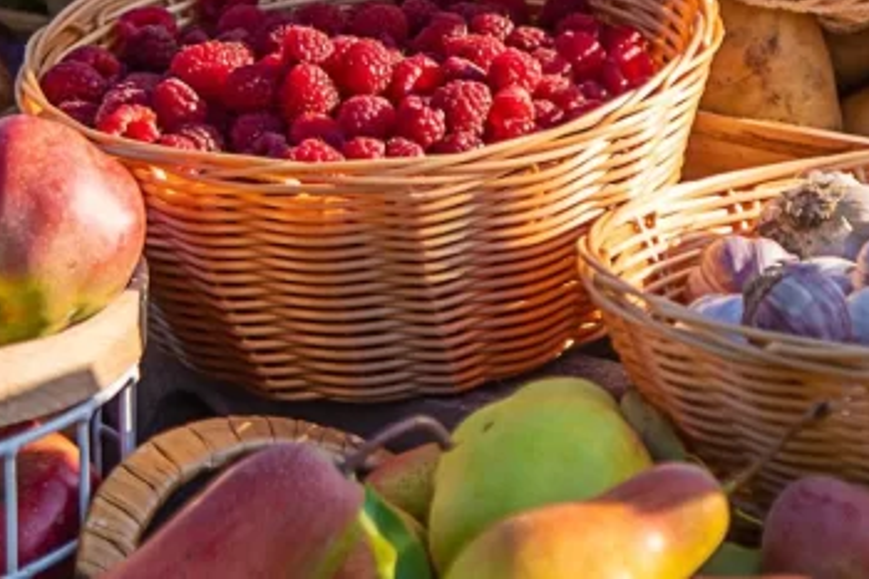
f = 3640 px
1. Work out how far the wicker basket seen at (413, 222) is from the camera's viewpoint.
119.7 cm
